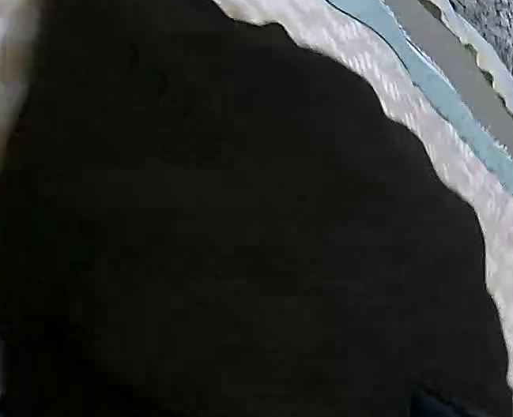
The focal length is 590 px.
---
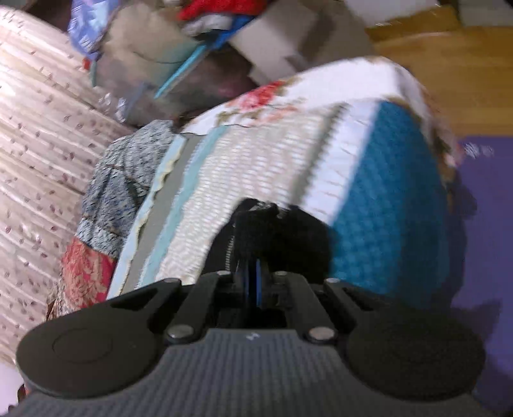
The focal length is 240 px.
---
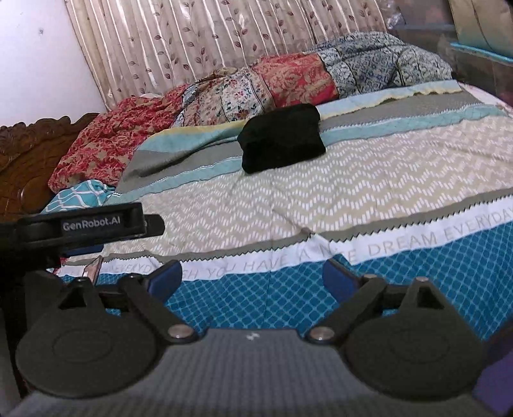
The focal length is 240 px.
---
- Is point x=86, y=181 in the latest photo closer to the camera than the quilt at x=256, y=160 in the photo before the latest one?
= no
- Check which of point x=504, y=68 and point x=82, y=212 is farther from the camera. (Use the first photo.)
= point x=504, y=68
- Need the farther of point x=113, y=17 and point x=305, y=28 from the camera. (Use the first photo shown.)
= point x=305, y=28
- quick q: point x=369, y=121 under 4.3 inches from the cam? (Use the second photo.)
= no
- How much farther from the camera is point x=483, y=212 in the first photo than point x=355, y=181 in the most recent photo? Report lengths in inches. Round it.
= 5
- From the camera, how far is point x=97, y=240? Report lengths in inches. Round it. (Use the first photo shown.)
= 4
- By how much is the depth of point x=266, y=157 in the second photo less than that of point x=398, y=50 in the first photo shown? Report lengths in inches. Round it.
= 7
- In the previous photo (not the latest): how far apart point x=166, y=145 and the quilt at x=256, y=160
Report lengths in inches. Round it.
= 16
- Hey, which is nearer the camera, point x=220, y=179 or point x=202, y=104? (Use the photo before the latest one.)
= point x=220, y=179
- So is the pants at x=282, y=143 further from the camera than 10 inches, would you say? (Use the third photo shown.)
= yes
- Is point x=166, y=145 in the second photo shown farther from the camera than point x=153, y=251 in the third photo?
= yes
